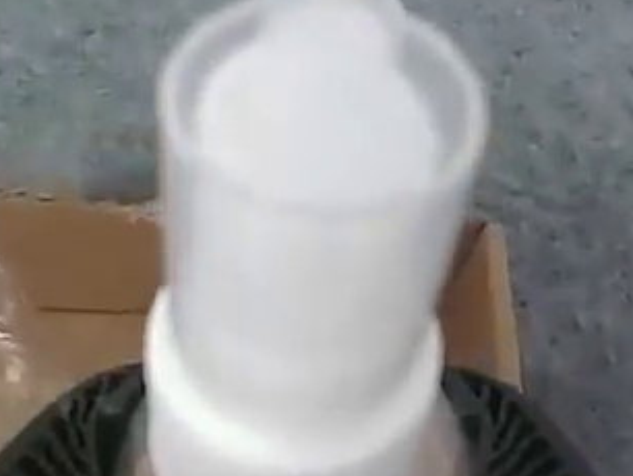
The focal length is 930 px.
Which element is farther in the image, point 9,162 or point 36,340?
point 9,162

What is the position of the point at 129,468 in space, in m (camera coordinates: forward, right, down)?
(0.110, -0.022, 0.027)

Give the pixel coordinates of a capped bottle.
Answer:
(311,239)

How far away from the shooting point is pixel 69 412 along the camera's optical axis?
0.367ft

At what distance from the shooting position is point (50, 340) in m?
0.25

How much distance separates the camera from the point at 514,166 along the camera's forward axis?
0.972 feet

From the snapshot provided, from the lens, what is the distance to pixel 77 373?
24.6 centimetres

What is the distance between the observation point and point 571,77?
0.32 metres

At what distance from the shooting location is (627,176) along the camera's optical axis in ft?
0.97

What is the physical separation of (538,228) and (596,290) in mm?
26

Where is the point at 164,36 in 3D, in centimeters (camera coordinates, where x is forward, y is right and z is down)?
(32.2, -5.2, -7.0)

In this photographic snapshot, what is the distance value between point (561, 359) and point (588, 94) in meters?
0.10

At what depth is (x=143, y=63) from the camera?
0.32 meters

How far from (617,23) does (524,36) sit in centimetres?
3.5

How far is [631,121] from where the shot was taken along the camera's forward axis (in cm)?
30.7

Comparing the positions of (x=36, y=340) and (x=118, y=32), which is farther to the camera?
(x=118, y=32)

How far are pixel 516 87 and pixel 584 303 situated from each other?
81mm

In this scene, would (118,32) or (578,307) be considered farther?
(118,32)
